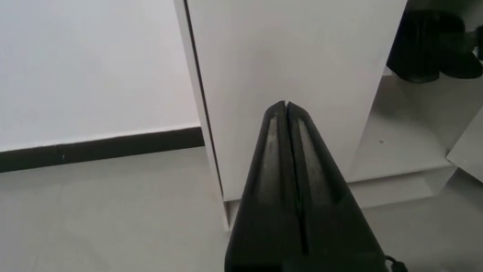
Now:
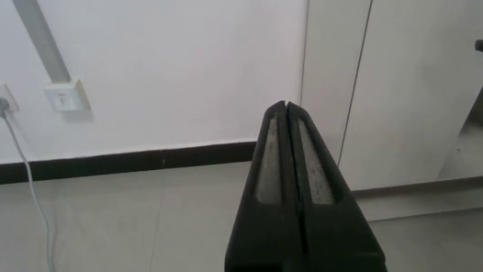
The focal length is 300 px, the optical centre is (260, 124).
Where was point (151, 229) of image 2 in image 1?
[39, 233]
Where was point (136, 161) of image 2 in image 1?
[27, 158]
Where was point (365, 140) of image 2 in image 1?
[235, 147]
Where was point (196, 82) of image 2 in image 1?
[69, 71]
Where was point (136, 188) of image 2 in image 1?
[30, 187]
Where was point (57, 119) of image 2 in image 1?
out of view
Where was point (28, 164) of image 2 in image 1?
out of view
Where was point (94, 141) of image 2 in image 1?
out of view
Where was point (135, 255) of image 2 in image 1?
[15, 265]
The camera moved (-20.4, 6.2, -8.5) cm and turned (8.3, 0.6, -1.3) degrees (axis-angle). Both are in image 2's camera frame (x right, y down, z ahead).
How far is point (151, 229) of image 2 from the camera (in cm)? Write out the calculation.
Same point in image 1: (39, 233)
Lens distortion: small
Without the rotation = (39, 233) rotated by (-8.3, -0.6, 1.3) degrees = (16, 281)
Disparity in x = 16 − 151 = -135 px
Pixels from centre = 16 − 260 = -244 px
Depth = (focal length × move right − pixels from centre × move ahead) ÷ disparity = (300 × (-20.4) − (-244) × (-8.5)) ÷ (-135) = (-6120 − 2074) ÷ (-135) = -8194 ÷ (-135) = 60.7 cm
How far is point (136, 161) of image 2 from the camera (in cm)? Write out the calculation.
Same point in image 1: (27, 158)
Lens distortion: small
Without the rotation = (27, 158) rotated by (-8.3, -0.6, 1.3) degrees = (14, 198)
Disparity in x = 14 − 136 = -122 px
Pixels from centre = 14 − 260 = -246 px
Depth = (focal length × move right − pixels from centre × move ahead) ÷ disparity = (300 × (-20.4) − (-246) × (-8.5)) ÷ (-122) = (-6120 − 2091) ÷ (-122) = -8211 ÷ (-122) = 67.3 cm
